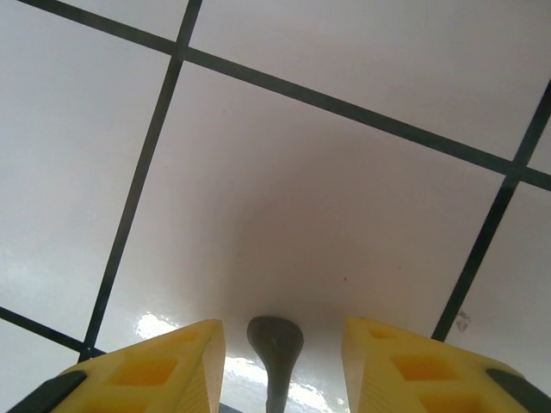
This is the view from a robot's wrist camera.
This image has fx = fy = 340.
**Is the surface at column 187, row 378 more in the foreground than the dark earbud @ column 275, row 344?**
Yes.

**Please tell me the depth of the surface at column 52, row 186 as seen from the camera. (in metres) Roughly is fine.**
0.11

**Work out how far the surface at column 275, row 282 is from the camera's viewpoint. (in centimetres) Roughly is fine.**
10

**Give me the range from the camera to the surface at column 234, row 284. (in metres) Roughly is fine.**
0.10

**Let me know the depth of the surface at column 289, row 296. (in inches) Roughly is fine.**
4

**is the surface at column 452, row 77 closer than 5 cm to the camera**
No.

